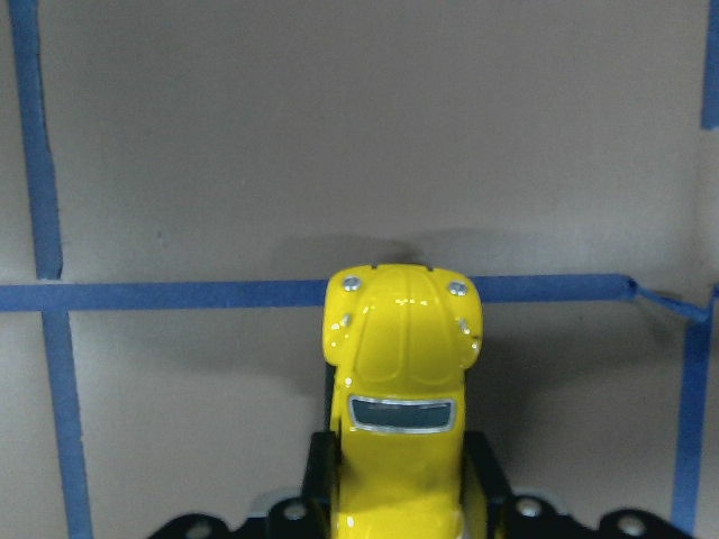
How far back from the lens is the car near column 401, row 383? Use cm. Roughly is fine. 15 cm
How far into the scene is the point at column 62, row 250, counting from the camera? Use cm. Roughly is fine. 19 cm
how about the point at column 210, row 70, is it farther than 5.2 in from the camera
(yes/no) yes
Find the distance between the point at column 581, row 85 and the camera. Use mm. 183 mm
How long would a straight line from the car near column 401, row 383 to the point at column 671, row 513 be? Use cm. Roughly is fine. 15 cm
